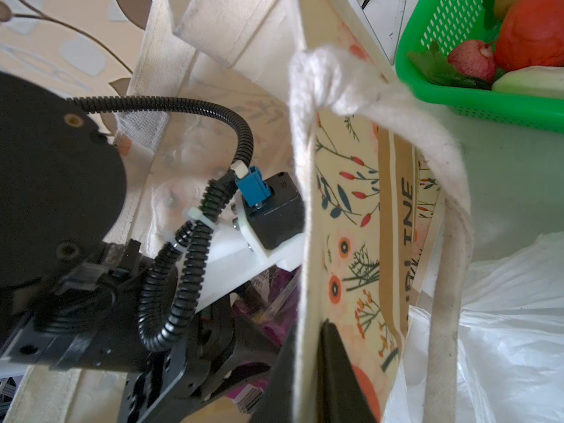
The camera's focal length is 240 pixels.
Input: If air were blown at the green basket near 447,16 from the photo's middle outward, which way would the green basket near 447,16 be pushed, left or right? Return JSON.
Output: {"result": "right"}
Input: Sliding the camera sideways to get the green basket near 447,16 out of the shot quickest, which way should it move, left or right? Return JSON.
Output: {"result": "left"}
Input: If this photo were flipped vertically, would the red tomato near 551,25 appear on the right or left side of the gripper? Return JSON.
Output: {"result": "right"}
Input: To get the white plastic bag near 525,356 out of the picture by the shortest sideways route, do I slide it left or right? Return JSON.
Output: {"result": "right"}
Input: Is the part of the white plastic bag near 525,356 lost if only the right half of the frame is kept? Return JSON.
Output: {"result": "no"}
